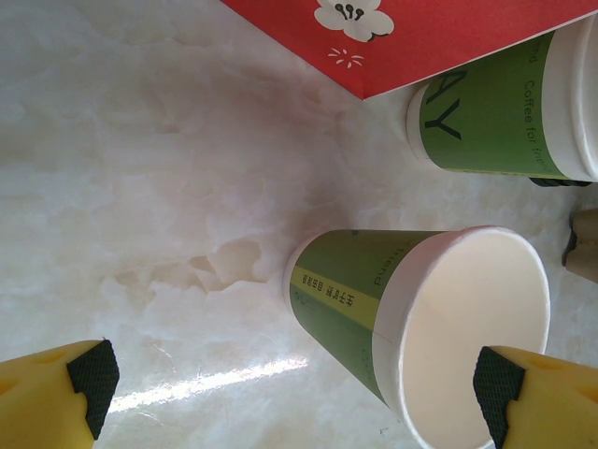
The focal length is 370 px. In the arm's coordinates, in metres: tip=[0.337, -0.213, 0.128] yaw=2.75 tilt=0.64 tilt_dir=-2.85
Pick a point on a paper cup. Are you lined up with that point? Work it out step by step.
Paper cup: pixel (404, 306)
Spot straight below the gripper: (185, 280)
Error right in the image ≈ 0.043 m
Error up in the image ≈ 0.007 m, ignoring height (the point only appears below the landing spot because of the viewpoint)
Image right, in the arm's axes = (cos(yaw), sin(yaw)) = (cos(2.75), sin(2.75)) = (-0.924, 0.382)
Image up, in the arm's axes = (-sin(yaw), cos(yaw)) = (-0.382, -0.924)
Move = error right × image right + error up × image up = 0.043 × (-0.924, 0.382) + 0.007 × (-0.382, -0.924) = (-0.042, 0.010) m
Target = tip + move = (0.337, -0.213) + (-0.042, 0.010) = (0.295, -0.203) m
Distance to move = √((-0.042)² + 0.010²) = 0.043 m
Lined up (within 0.02 m)? 0.043 ≥ 0.02, so no
